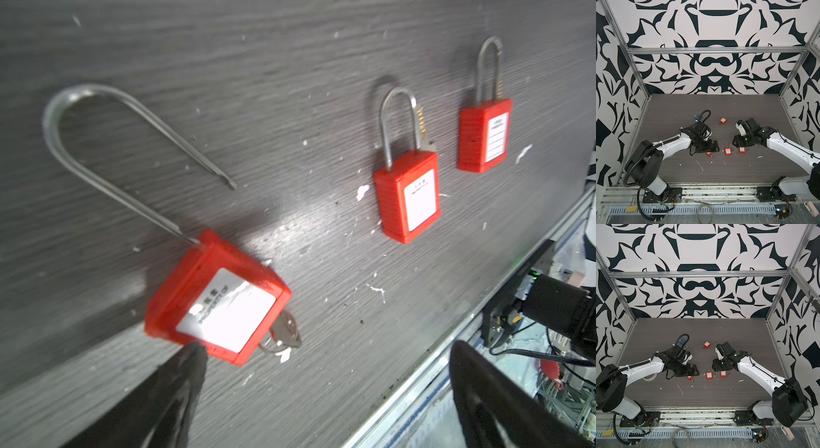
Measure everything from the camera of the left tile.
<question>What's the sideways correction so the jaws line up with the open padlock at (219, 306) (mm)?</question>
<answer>Left by 42 mm</answer>
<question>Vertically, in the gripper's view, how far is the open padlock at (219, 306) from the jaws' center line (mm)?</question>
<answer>Up by 9 mm</answer>
